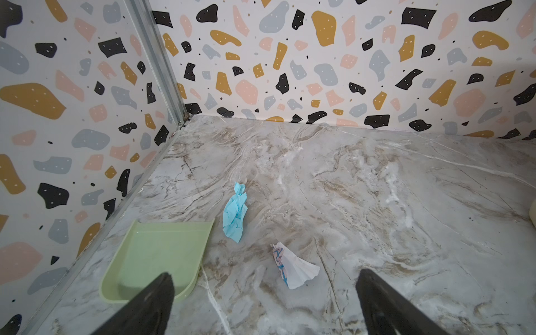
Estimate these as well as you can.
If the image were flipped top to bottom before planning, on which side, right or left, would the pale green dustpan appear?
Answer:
left
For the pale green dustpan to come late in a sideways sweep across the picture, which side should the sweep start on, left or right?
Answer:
right
